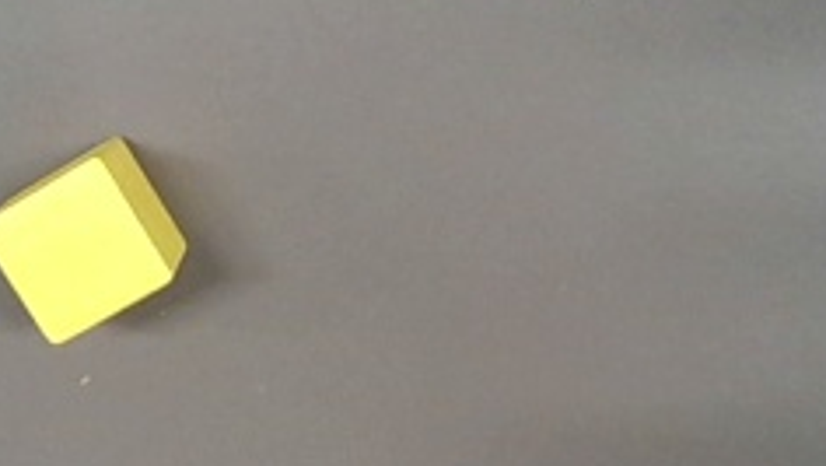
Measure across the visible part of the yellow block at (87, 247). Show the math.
Physical size ≈ 5.1 cm
Edges: (46, 177), (125, 309)
Apparent size = √((125 - 46)² + (309 - 177)²) = 154 px
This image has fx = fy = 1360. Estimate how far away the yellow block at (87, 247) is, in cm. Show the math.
Distance from the camera = focal length · physical size / apparent size = 1360 · 5.1 / 154 = 45.0 cm
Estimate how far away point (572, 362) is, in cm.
49.8
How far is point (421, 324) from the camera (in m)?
0.50
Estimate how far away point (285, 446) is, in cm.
51.4
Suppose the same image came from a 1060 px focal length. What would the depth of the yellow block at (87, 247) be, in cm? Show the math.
Distance from the camera = focal length · physical size / apparent size = 1060 · 5.1 / 154 = 35.1 cm
